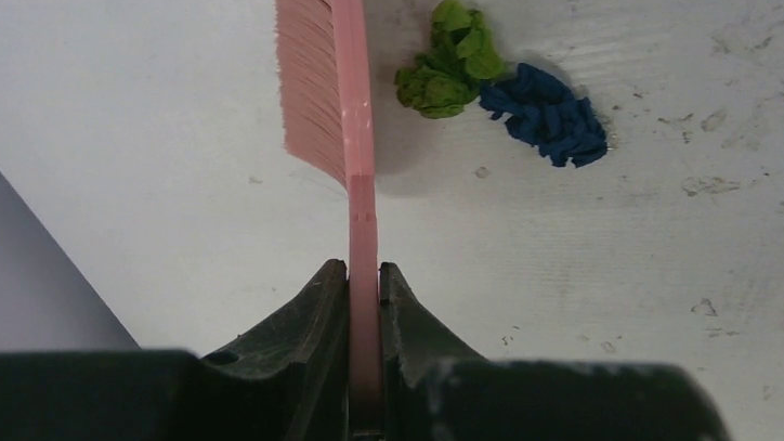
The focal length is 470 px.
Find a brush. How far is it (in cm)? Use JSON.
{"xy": [322, 49], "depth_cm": 18.9}
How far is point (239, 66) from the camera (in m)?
0.242
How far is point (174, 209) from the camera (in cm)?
32.7
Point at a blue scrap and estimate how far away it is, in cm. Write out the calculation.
Position in the image: (551, 121)
Endpoints: (499, 82), (603, 154)
Size in pixels = √((603 - 499)² + (154 - 82)²) = 126 px
True size ≈ 5.6 cm
Distance = focal length × true size / size in pixels = 470 × 5.6 / 126 = 20.9 cm
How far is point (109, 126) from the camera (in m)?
0.296
